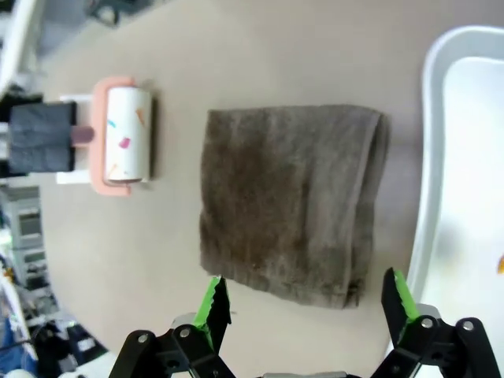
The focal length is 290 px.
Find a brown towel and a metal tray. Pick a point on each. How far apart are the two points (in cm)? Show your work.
Brown towel: pixel (291, 197), depth ≈ 22.1 cm
Metal tray: pixel (429, 157), depth ≈ 15.5 cm
Offset in the image plane ≈ 8.4 cm
Depth offset = 22.1 - 15.5 = 6.6 cm
Total distance = √(offset in the image plane² + depth offset²) = √(8.4² + 6.6²) = 10.7 cm
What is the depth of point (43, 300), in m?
1.647
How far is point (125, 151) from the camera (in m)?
0.284
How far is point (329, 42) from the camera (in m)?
0.206
